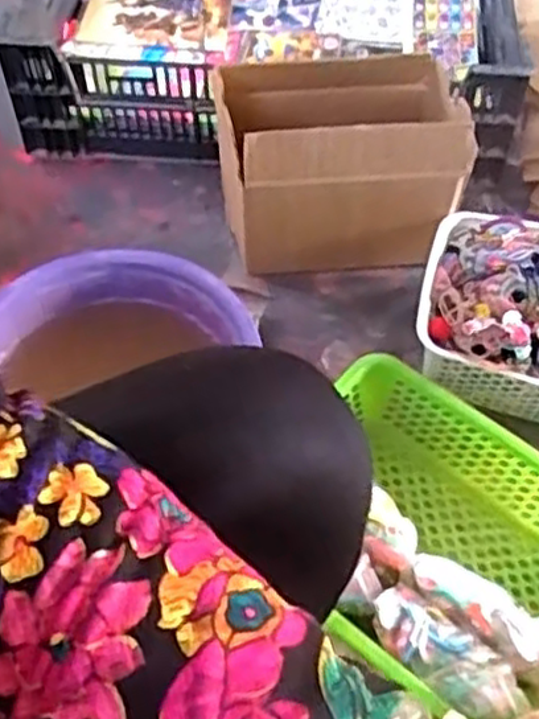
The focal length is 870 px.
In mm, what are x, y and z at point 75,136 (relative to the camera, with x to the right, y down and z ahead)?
(-244, -280, 1072)

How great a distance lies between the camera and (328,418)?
1.286ft

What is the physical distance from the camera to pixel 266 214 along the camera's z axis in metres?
0.901

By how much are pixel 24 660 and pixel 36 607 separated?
0.017 m

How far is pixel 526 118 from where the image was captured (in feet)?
3.559

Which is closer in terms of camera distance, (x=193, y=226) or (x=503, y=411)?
(x=503, y=411)

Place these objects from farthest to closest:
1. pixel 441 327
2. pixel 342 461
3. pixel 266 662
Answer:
1. pixel 441 327
2. pixel 342 461
3. pixel 266 662

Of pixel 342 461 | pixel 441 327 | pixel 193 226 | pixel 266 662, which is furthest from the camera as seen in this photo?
pixel 193 226

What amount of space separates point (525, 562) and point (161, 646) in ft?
2.006

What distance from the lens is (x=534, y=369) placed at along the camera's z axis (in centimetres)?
83.1

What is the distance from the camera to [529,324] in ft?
2.697

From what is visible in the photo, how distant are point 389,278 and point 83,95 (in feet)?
1.374

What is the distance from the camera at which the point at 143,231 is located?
106.3 centimetres

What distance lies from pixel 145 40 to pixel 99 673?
0.998 m

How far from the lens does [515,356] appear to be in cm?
81.7

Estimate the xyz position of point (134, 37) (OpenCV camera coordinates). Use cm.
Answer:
(-18.2, -43.2, 113.1)

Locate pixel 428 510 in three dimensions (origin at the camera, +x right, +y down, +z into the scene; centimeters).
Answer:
(15.3, 14.3, 84.3)

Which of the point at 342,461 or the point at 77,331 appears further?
the point at 77,331

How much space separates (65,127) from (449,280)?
513mm

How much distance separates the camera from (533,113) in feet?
3.567

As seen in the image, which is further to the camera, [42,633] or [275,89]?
[275,89]

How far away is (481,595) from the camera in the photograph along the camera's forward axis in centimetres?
72.1

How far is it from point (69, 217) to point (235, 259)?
226 mm
